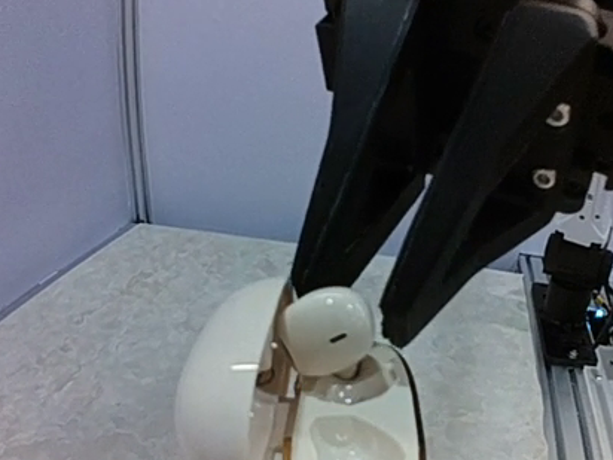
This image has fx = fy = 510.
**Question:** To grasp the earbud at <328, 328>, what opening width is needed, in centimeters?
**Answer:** 1.6 centimeters

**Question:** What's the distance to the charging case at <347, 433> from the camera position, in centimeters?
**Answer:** 8.0 centimeters

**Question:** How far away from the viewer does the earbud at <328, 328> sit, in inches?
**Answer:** 3.4 inches

